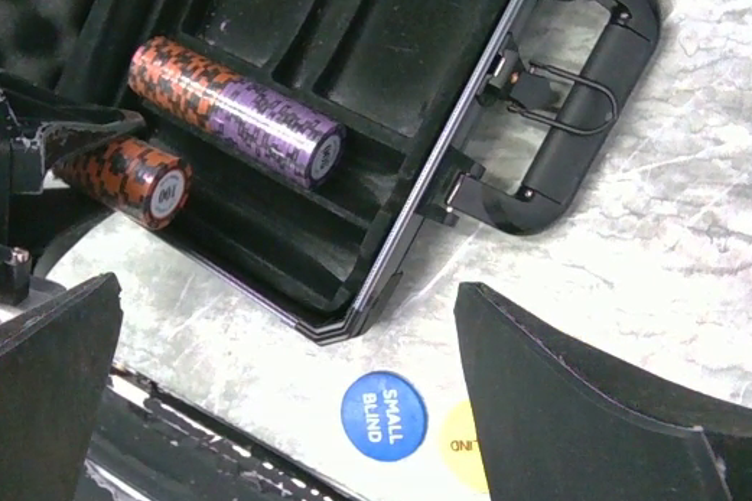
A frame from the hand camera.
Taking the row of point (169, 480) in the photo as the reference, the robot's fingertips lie above it.
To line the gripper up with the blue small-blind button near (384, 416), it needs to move 5 cm right.
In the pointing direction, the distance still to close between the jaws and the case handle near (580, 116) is 15 cm.
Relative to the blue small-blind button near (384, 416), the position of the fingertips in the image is higher.
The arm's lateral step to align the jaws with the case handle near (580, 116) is 14 cm right.
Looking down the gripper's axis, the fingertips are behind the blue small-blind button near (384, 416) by 6 cm.
